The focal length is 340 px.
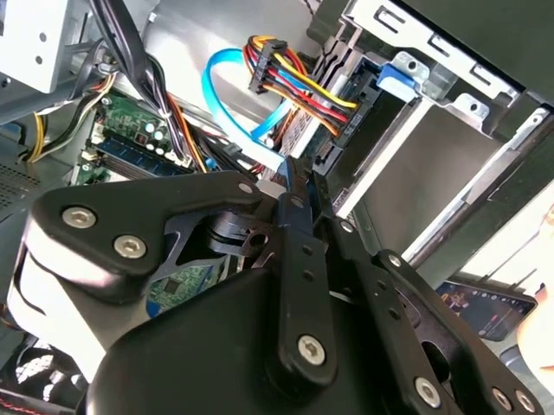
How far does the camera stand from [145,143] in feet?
1.020

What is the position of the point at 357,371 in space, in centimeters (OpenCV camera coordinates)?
(1.7, 3.5, 7.2)

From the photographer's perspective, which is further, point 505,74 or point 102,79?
point 102,79

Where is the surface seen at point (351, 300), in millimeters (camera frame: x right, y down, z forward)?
(21, 26, 93)

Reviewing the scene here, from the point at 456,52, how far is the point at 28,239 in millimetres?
153

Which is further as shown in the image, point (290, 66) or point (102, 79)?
point (102, 79)

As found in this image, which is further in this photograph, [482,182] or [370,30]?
[482,182]

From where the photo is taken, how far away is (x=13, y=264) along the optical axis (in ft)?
1.011

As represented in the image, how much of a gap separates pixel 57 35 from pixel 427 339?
0.586 feet

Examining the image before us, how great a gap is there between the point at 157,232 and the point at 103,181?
299mm

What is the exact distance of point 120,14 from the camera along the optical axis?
0.559 ft

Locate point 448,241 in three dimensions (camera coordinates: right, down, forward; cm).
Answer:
(8.8, 1.8, 17.3)

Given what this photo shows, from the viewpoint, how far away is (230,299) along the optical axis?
0.076m

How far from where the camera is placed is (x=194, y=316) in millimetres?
68

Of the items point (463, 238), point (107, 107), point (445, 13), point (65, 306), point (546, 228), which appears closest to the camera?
point (65, 306)

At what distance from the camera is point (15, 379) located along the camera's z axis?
0.291 meters

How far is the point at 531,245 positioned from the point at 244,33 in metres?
0.382

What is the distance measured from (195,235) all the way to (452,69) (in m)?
0.120

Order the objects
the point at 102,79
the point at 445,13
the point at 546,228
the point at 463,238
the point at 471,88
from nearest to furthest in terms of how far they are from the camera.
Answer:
1. the point at 445,13
2. the point at 471,88
3. the point at 463,238
4. the point at 102,79
5. the point at 546,228

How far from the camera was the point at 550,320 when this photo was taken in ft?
1.416

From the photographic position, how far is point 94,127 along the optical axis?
310 millimetres

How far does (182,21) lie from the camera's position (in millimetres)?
282

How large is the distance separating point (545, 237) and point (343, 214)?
30.1 cm
